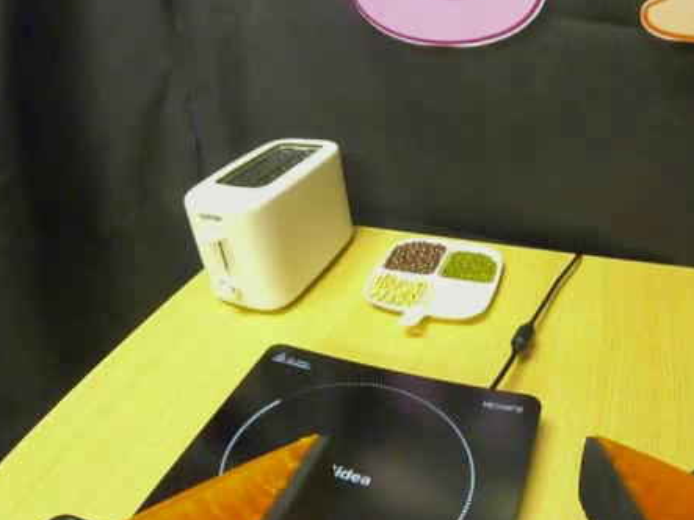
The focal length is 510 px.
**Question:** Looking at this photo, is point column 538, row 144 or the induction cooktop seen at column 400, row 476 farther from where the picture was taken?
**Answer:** point column 538, row 144

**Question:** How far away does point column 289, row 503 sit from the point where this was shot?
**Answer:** approx. 115 mm

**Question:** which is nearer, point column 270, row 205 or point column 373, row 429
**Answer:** point column 373, row 429

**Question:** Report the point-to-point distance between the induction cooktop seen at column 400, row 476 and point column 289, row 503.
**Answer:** approx. 243 mm

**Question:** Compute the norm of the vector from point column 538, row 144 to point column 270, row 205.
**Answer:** approx. 323 mm

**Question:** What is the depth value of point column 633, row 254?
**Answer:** approx. 569 mm

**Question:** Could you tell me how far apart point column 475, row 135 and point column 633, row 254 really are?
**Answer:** approx. 272 mm

